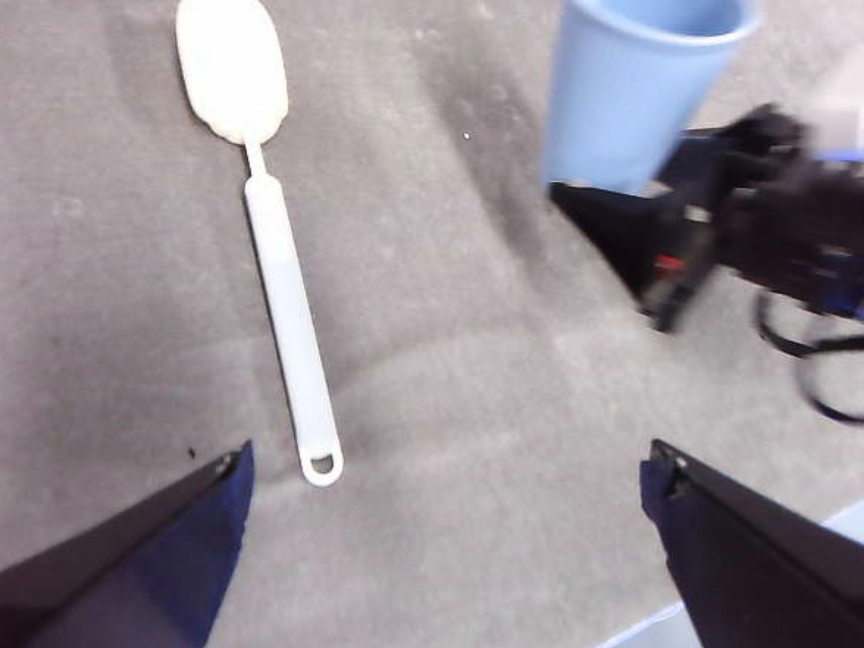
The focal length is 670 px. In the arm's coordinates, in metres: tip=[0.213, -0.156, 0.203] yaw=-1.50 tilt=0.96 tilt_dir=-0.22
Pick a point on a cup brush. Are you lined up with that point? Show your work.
Cup brush: at (279, 284)
Where the gripper would land if it went straight down: (283, 610)
Offset right in the image ≈ -0.024 m
Offset up in the image ≈ 0.149 m
Image right, in the arm's axes = (cos(yaw), sin(yaw)) = (cos(-1.50), sin(-1.50)) = (0.071, -0.997)
Image up, in the arm's axes = (-sin(yaw), cos(yaw)) = (0.997, 0.071)
Move = offset right × image right + offset up × image up = -0.024 × (0.071, -0.997) + 0.149 × (0.997, 0.071) = (0.147, 0.035) m
Goal = tip + move = (0.213, -0.156) + (0.147, 0.035) = (0.360, -0.121) m
Distance to move = √(0.147² + 0.035²) = 0.151 m
Lined up (within 0.02 m)? 0.151 ≥ 0.02, so no
